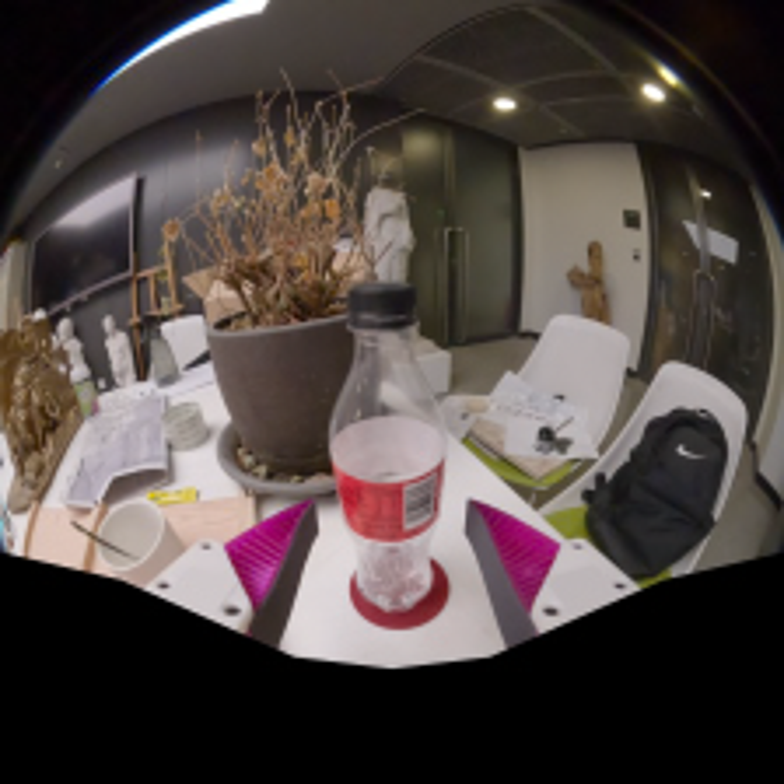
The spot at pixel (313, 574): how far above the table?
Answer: about 0.0in
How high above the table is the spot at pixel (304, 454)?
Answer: about 1.9in
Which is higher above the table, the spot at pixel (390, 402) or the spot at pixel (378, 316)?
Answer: the spot at pixel (378, 316)
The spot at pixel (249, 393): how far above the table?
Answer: about 5.3in
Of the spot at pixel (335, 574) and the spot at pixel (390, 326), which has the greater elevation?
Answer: the spot at pixel (390, 326)
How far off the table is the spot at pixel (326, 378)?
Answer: about 5.6in
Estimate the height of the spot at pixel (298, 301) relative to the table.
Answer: about 8.5in
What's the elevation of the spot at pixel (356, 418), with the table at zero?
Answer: about 7.5in
